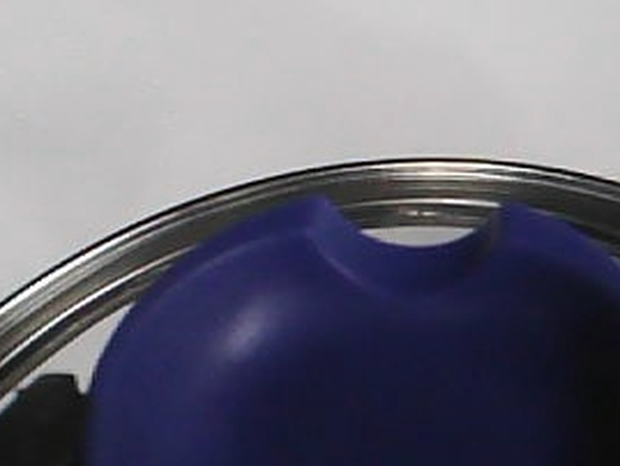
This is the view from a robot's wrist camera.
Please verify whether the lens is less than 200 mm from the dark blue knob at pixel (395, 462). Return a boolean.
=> True
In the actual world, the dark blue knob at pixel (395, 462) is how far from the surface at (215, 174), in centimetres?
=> 30 cm.
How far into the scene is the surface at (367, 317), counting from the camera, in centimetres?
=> 13 cm.
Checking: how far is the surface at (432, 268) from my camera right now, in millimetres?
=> 132 mm.
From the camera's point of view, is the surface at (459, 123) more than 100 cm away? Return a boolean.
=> False
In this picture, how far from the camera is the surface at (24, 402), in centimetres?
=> 11 cm.
